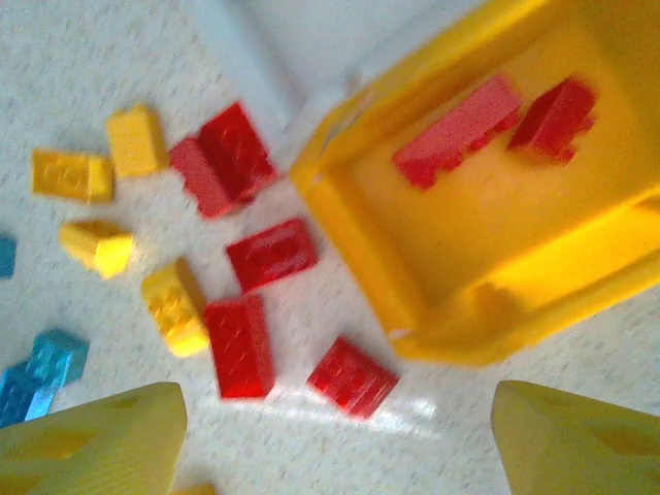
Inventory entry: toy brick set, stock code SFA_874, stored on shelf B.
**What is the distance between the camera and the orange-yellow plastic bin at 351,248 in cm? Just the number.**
20.6

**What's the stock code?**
The stock code is SFA_874.

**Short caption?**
Toy bricks being sorted by color

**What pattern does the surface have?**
Fine, mottled speckles

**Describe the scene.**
Red, yellow and blue toy bricks are scattered on a pale speckled surface. A yellow-orange bin at the upper right holds two red bricks, and part of a whitish bin shows at the top. Two yellowish gripper fingers reach in from the bottom corners.

